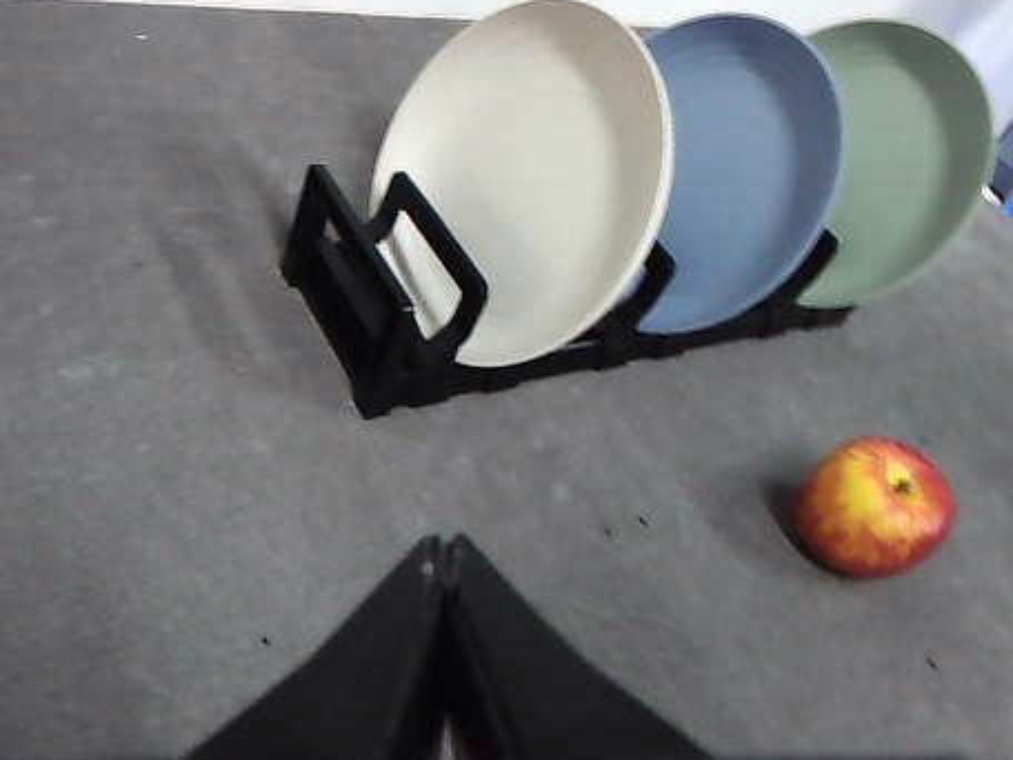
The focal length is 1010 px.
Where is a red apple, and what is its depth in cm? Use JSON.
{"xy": [876, 503], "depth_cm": 51.9}
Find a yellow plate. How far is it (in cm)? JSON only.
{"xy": [525, 172], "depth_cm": 57.2}
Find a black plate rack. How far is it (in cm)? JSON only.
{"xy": [383, 305], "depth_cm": 53.2}
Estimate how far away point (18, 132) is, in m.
0.618
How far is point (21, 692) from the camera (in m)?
0.383
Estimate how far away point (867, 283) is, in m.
0.673
